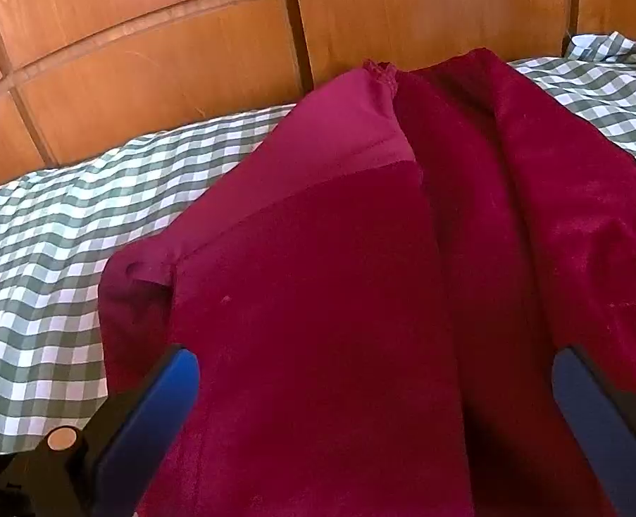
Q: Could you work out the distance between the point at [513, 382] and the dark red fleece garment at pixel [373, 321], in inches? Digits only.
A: 2.8
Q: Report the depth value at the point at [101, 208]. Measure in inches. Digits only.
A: 15.5
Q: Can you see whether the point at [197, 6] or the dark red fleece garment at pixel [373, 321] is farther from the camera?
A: point at [197, 6]
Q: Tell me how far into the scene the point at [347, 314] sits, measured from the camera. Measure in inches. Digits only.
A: 7.9
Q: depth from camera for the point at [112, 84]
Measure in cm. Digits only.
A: 48.0
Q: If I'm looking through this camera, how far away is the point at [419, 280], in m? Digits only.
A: 0.209
